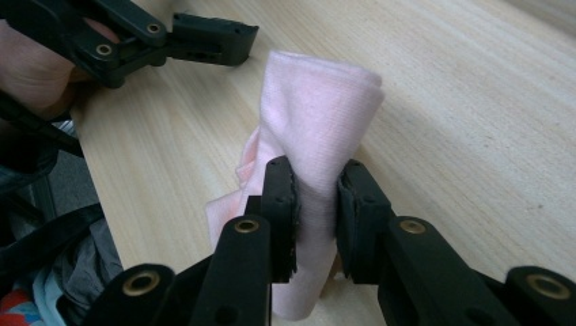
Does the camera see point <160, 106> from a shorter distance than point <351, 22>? no
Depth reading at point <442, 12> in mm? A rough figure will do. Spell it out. one hundred twenty-eight millimetres
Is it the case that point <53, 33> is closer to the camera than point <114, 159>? yes
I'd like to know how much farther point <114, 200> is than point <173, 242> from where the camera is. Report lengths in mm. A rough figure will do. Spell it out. twenty-two millimetres
